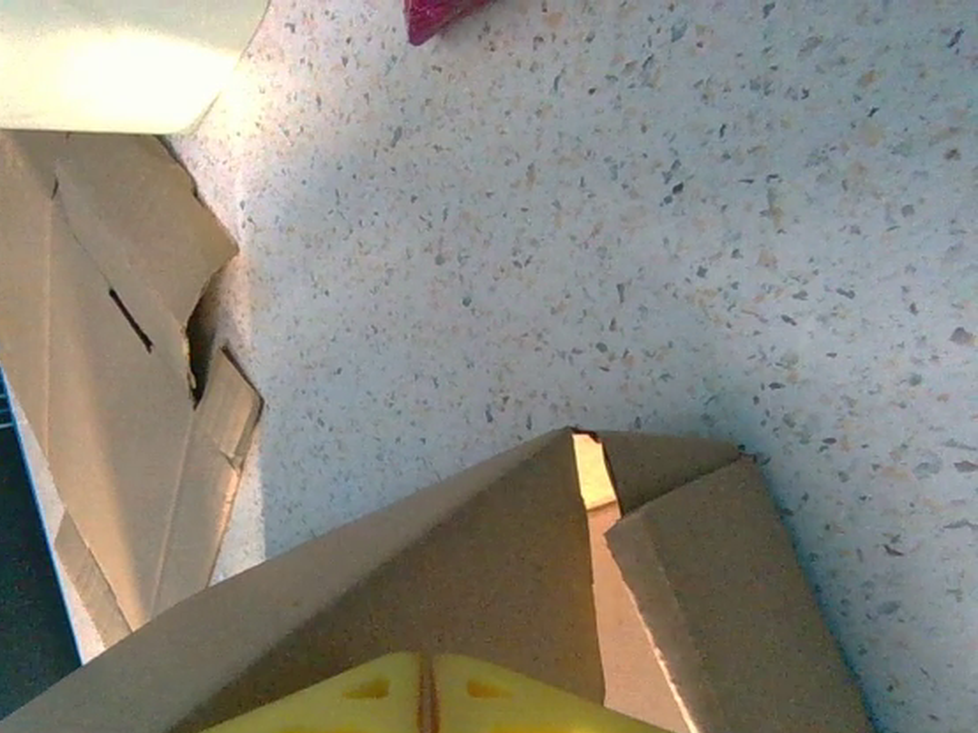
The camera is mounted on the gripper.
1. From the wrist camera, does the paper box at [108, 251] show up left or right of the gripper?
Left
2. How far forward of the tool tip is the paper box at [108, 251], along the tool axis?
12.5 inches
